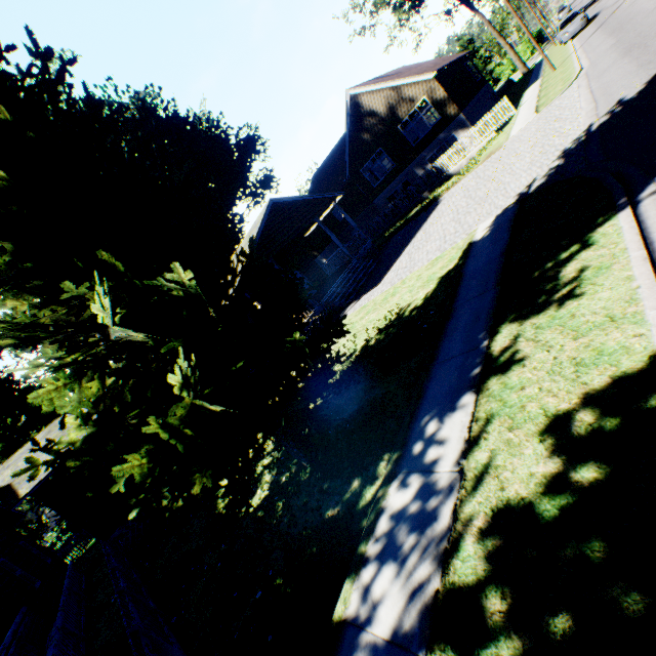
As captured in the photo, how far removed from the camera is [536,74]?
28297 millimetres

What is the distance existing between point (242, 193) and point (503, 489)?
4291cm

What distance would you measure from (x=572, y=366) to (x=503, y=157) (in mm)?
14640

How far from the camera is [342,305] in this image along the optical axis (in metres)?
17.2

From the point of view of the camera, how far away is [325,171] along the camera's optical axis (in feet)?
137

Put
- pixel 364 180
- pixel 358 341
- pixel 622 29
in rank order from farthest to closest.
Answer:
pixel 364 180 → pixel 622 29 → pixel 358 341

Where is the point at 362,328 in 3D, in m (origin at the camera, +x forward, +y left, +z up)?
(11.97, -1.25, -0.02)

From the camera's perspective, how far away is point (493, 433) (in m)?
3.95

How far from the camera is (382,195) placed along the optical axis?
3150cm

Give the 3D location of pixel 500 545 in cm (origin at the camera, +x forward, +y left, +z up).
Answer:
(297, -156, -197)

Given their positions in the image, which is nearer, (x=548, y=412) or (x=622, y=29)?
(x=548, y=412)

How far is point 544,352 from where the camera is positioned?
14.0 feet

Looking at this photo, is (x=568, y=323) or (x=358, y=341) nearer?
(x=568, y=323)

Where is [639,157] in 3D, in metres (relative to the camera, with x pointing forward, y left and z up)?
(6.18, -5.86, 3.22)

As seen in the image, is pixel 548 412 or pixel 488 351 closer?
pixel 548 412

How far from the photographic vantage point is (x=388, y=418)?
6.17m

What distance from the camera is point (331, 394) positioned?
30.9ft

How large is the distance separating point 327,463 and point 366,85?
30022mm

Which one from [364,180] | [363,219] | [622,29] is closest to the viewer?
[622,29]

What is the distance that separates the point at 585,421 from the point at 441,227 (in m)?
12.4

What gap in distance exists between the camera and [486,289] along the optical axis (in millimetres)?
6738

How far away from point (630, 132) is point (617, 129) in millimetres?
827

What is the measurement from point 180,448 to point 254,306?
2460mm
